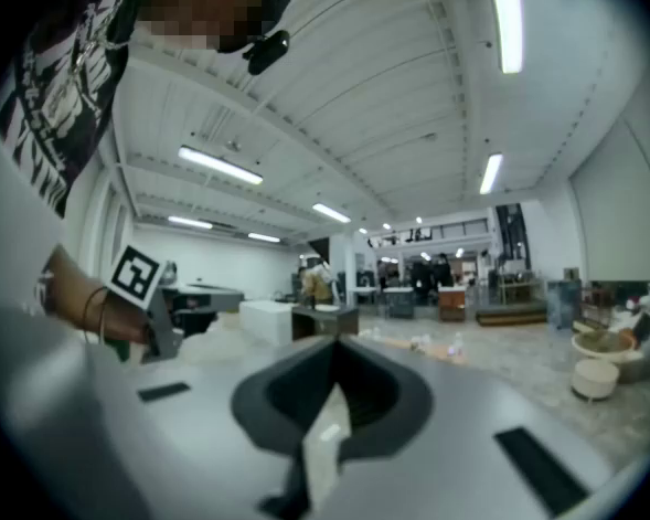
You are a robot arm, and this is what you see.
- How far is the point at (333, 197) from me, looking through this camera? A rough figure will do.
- About 3.6 metres.
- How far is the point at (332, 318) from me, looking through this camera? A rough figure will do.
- About 1.8 metres.
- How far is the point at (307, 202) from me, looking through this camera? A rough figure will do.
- About 3.9 metres.
